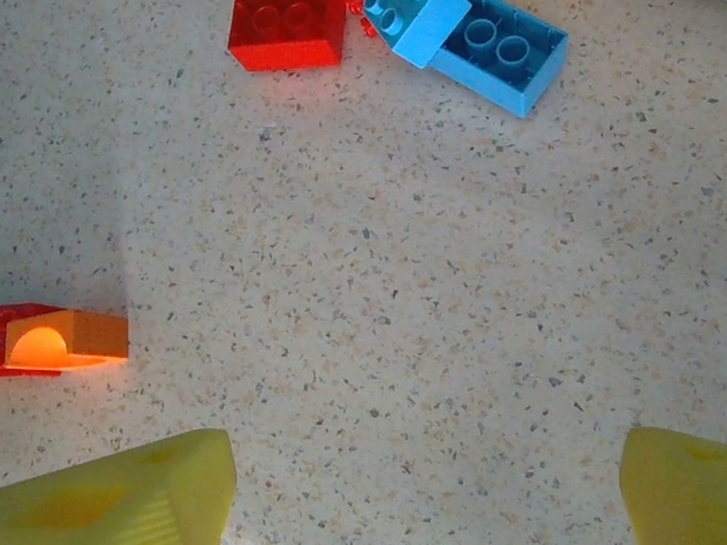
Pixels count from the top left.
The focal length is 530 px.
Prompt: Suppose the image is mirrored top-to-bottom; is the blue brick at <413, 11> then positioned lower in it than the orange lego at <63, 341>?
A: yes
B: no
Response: A

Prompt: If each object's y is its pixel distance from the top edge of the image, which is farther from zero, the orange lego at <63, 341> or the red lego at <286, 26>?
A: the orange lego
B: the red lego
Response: A

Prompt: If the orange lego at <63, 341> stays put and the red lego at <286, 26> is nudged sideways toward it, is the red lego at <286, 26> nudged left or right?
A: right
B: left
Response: B

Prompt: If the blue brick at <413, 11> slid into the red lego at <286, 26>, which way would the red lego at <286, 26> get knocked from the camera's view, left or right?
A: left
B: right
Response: A

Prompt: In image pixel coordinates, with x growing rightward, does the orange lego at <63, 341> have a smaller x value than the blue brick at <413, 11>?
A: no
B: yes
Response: B

